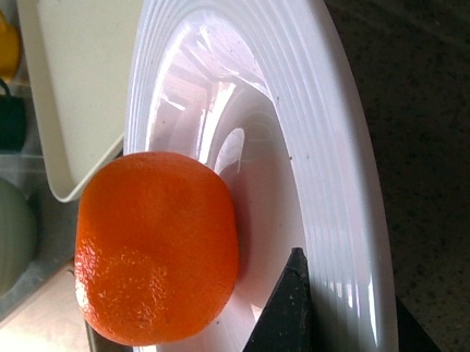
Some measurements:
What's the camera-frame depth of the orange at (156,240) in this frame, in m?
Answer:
0.139 m or so.
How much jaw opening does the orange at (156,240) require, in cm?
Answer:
5.3 cm or so.
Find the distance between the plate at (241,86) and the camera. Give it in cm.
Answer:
Somewhere near 15.0 cm.
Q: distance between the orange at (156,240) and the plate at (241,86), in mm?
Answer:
I get 58 mm.
